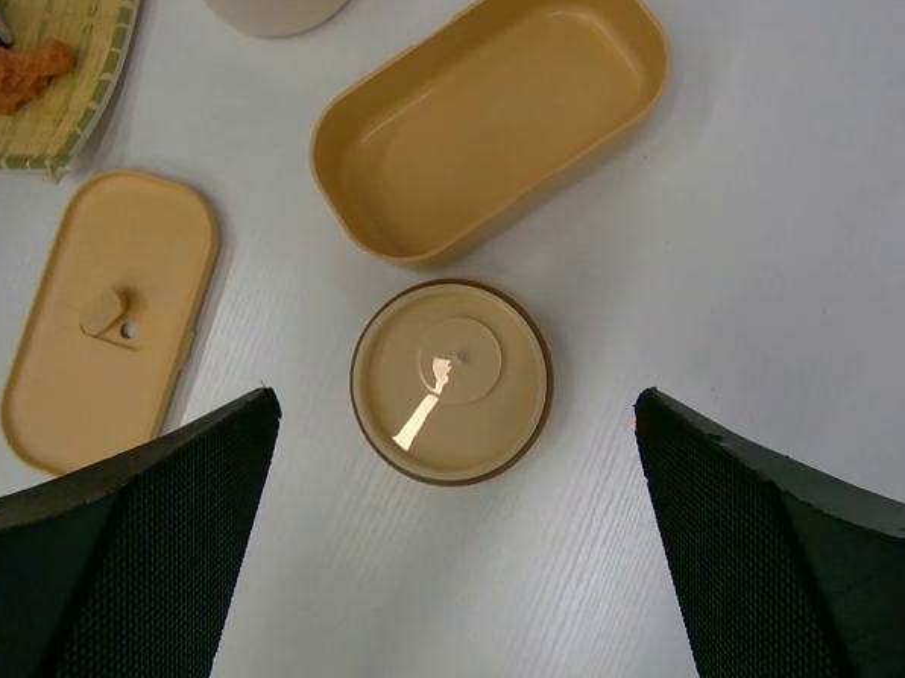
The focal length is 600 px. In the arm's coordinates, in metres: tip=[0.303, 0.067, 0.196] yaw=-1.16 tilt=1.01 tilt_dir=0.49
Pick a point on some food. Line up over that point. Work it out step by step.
Food: pixel (17, 78)
Where the gripper would land: (494, 397)
Gap right in the image ≈ -0.289 m
Gap up in the image ≈ 0.189 m
Image right, in the arm's axes = (cos(yaw), sin(yaw)) = (cos(-1.16), sin(-1.16)) = (0.399, -0.917)
Image up, in the arm's axes = (-sin(yaw), cos(yaw)) = (0.917, 0.399)
Move = gap right × image right + gap up × image up = -0.289 × (0.399, -0.917) + 0.189 × (0.917, 0.399) = (0.058, 0.340) m
Goal = tip + move = (0.303, 0.067) + (0.058, 0.340) = (0.361, 0.407) m
Distance to move = √(0.058² + 0.340²) = 0.345 m
Lined up already (within 0.02 m)? 0.345 ≥ 0.02, so no
